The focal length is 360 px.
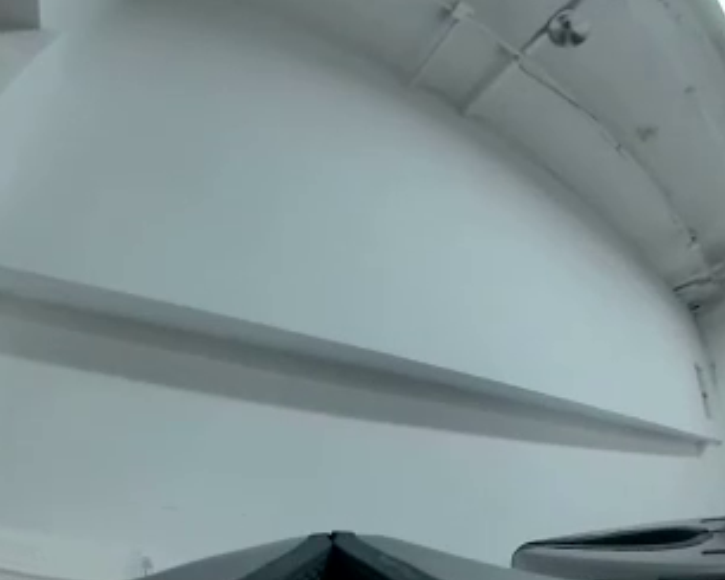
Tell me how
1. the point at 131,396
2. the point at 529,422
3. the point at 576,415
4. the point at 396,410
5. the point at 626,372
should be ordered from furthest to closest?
the point at 626,372 > the point at 576,415 > the point at 529,422 > the point at 396,410 > the point at 131,396

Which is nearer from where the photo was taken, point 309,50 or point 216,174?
point 216,174

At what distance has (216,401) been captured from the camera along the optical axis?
793 millimetres

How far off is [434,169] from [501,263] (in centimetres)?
47.4

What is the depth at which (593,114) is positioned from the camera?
1.935 metres

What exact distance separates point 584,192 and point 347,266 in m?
2.340

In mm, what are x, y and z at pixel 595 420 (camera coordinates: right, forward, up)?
(1201, 1583, -609)

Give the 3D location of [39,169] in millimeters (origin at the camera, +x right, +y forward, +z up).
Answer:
(-765, 674, 335)

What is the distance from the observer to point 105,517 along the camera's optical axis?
53.9cm

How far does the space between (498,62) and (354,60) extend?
74.8 centimetres

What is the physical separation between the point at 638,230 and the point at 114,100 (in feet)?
11.683

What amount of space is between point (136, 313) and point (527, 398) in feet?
4.391

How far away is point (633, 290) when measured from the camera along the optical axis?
236.2 centimetres

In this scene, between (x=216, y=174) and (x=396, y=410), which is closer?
(x=216, y=174)

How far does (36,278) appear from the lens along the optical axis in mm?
589

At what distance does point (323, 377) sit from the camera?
97.1 centimetres

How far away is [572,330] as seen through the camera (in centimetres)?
153.4

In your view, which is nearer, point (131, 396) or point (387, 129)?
point (131, 396)

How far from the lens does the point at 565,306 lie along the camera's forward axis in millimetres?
1590

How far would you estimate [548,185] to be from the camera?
2216 mm

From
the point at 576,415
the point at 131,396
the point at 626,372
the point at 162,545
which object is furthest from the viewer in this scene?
the point at 626,372

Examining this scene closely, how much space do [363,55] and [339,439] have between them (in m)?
1.833

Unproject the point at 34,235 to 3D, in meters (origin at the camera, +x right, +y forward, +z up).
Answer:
(-0.699, 0.605, 0.153)
